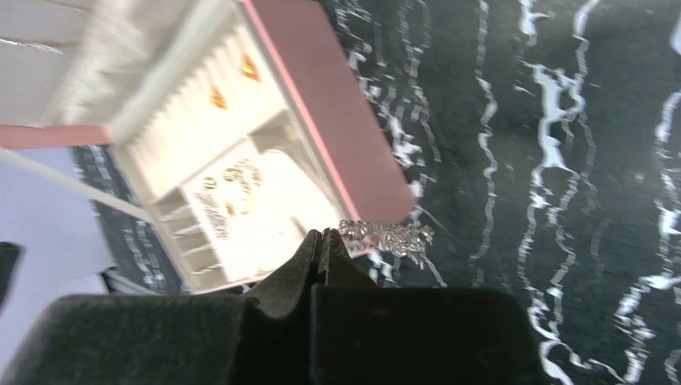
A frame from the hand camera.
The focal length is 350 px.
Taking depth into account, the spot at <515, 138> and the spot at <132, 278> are 68.4 centimeters apart.
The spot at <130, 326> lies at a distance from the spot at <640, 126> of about 24.5 centimeters.
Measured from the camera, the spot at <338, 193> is 20.7 centimeters away.
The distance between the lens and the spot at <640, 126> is 18.7 centimeters.
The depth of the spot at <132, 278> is 64.6 centimeters.
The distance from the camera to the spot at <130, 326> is 3.1 centimeters.
